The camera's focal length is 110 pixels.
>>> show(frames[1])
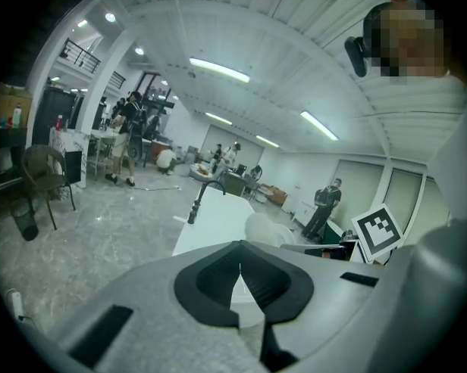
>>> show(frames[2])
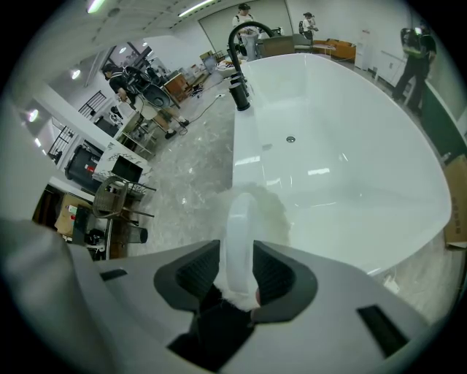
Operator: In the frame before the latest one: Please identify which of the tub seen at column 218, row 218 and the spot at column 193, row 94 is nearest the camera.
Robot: the tub seen at column 218, row 218
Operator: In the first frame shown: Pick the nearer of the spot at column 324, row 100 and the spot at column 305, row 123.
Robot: the spot at column 324, row 100
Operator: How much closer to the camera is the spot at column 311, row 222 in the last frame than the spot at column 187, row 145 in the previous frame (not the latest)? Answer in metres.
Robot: 4.9 m
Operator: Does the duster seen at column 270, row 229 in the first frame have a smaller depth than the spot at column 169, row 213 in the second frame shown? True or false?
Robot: true
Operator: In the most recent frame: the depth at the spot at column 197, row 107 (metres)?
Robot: about 1.9 m
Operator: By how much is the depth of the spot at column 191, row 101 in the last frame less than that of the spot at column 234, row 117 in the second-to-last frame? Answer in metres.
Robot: 2.2 m
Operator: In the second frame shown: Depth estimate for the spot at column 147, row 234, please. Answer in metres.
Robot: about 1.1 m
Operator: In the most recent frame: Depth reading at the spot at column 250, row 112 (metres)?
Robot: about 0.3 m
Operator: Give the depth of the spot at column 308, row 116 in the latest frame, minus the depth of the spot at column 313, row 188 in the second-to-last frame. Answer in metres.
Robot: -2.8 m
